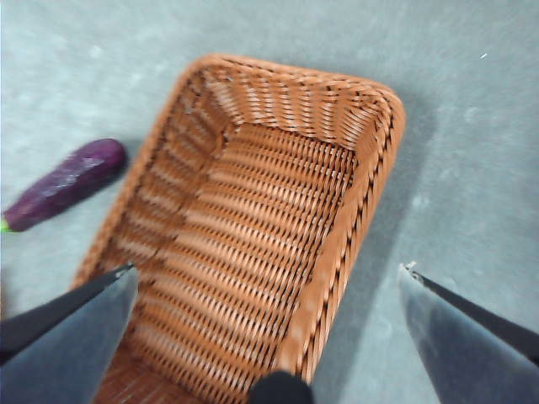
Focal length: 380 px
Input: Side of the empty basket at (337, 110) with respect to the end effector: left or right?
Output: Right
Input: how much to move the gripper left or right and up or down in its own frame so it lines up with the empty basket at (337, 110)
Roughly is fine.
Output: 0.05 meters right, then 0.03 meters up
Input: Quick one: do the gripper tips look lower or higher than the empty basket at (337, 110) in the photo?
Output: Lower
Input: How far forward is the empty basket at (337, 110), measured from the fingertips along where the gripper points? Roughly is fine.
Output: 0.18 meters
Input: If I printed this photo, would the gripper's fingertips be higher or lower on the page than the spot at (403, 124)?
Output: Lower
